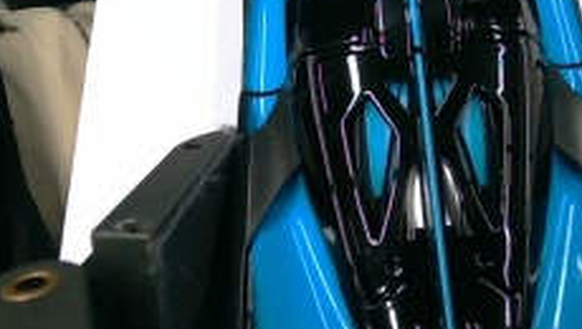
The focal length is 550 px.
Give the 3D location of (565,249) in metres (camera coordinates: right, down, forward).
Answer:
(0.034, 0.011, 0.066)

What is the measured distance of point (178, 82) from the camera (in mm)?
132

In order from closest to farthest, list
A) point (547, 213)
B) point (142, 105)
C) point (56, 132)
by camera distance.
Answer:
point (547, 213)
point (142, 105)
point (56, 132)

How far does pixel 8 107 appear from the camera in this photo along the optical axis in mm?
259

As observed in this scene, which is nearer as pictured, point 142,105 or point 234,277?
point 234,277

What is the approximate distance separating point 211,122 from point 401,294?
0.071m

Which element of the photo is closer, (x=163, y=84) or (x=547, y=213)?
(x=547, y=213)

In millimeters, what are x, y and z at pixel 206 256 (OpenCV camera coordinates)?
(-11, 12, 77)

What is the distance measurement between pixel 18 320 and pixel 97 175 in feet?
0.228

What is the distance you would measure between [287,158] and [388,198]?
0.62 inches

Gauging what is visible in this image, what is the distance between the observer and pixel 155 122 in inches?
5.06

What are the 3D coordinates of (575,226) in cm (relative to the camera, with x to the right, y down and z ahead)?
(3.6, 0.8, 6.6)

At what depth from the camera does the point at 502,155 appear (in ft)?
0.225

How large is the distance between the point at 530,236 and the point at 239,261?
0.123ft

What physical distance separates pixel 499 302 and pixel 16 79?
0.835 ft

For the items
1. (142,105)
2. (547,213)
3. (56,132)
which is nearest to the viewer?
(547,213)

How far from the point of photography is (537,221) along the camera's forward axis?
68mm

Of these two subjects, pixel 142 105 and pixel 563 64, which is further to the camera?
pixel 142 105

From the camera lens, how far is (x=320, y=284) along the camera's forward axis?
0.069 m

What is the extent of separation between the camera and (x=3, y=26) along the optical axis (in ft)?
0.950

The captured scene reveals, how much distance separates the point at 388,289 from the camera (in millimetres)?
67

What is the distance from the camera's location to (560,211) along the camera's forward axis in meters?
0.067
